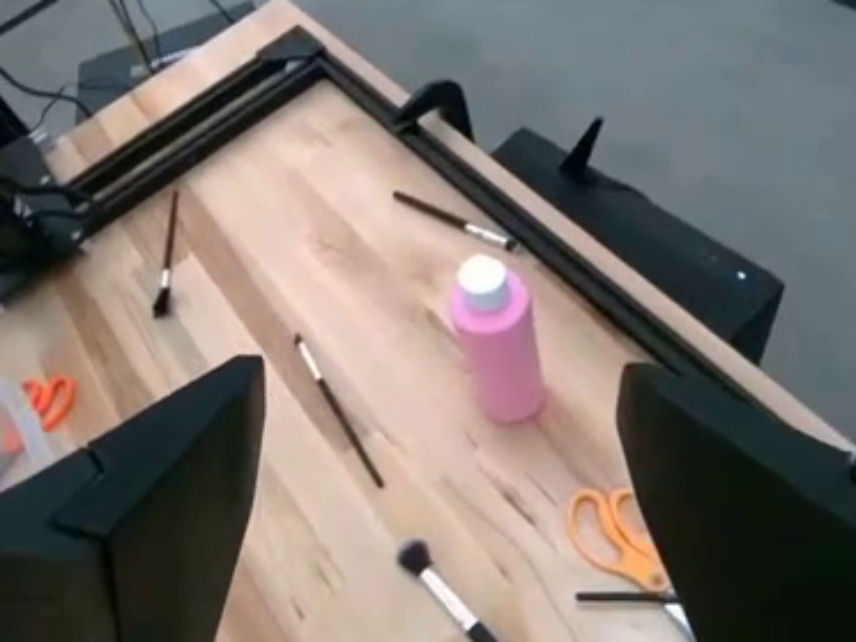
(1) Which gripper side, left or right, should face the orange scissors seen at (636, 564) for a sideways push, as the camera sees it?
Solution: right
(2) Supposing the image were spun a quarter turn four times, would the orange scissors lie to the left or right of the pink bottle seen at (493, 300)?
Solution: right
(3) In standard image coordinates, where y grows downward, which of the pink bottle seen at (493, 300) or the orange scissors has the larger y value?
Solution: the orange scissors
